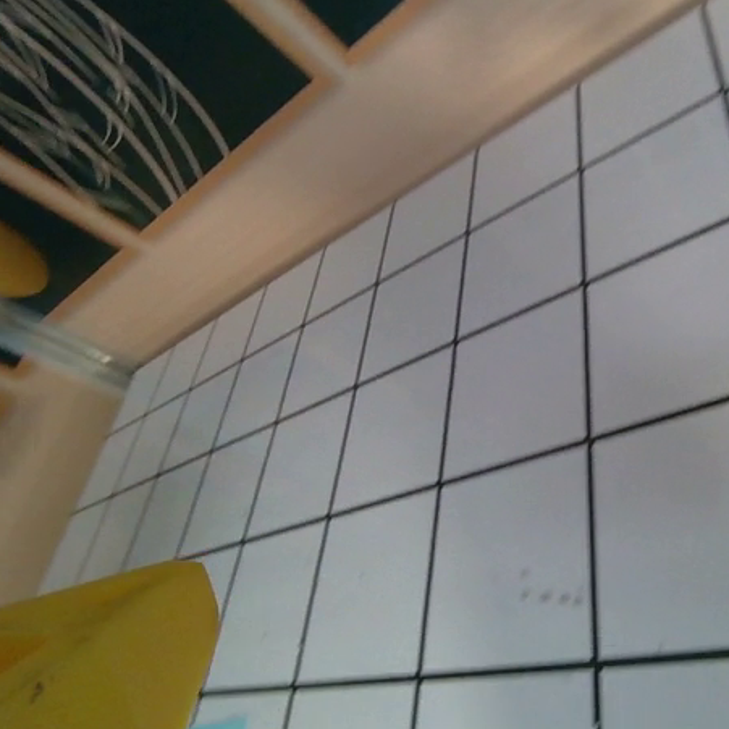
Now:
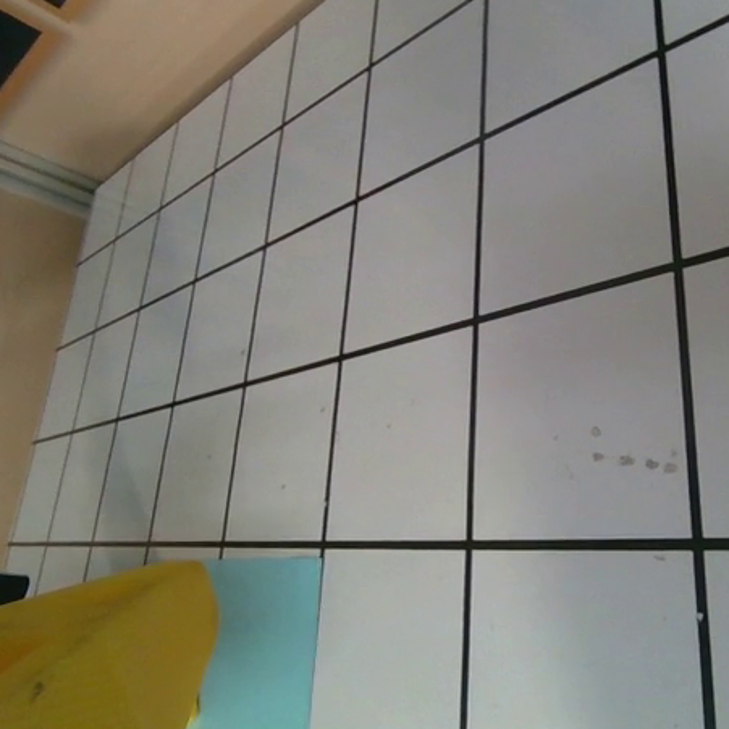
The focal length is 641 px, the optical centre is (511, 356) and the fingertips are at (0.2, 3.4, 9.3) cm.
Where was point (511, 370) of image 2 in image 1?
[465, 525]
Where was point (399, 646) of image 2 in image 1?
out of view
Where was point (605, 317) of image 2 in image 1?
[536, 480]
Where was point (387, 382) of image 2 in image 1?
[364, 536]
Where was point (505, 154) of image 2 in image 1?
[471, 354]
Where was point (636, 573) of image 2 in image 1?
[547, 694]
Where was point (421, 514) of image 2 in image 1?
[381, 652]
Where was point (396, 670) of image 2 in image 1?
out of view
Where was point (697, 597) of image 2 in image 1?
[594, 711]
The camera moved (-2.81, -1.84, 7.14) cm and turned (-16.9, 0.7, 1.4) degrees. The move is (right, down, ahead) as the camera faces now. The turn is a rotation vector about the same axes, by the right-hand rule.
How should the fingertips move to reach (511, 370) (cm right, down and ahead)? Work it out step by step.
Match in image 1: (465, 525)
Lens distortion: small
Corrected for the turn = (465, 525) rotated by (16.9, -0.7, -1.4) degrees = (460, 333)
Shift in x = 460 - 511 = -51 px
Pixels from centre = 460 - 511 = -51 px
Depth = (focal length · move right - pixels from centre · move ahead) / shift = (641 · (-2.81) - (-51) · 7.14) / (-51) = (-1801.21 - (-364.14)) / (-51) = -1437.07 / (-51) = 28.2 cm
Right of the camera = (x - centre x) · depth / focal length = (511 - 511) · 28.2 / 641 = 0.0 cm
Down from the camera = (y - centre y) · depth / focal length = (370 - 356) · 28.2 / 641 = 0.6 cm
Offset = (right, down, depth) - fingertips = (0.0, 0.6, 28.2) - (0.2, 3.4, 9.3) = (-0.2, -2.8, 18.9) cm
Between the fingers? no
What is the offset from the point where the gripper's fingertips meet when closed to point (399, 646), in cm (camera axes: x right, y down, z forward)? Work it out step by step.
Match in image 1: out of view, so can't triangulate
Depth by eye ≈ 27.7 cm
Right of the camera ≈ -4.9 cm
Down from the camera ≈ 12.7 cm
Offset = (right, down, depth) - fingertips = (-4.9, 12.7, 27.7) - (0.2, 3.4, 9.3) = (-5.1, 9.3, 18.4) cm
Between the fingers? no
